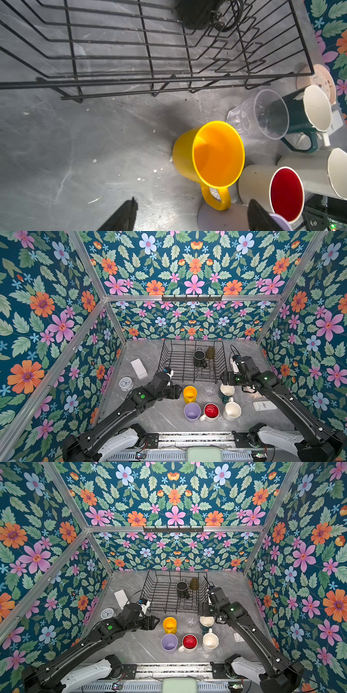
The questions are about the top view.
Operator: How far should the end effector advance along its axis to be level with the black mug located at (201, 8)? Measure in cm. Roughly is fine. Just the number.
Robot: 25
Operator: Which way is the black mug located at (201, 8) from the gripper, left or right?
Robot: right
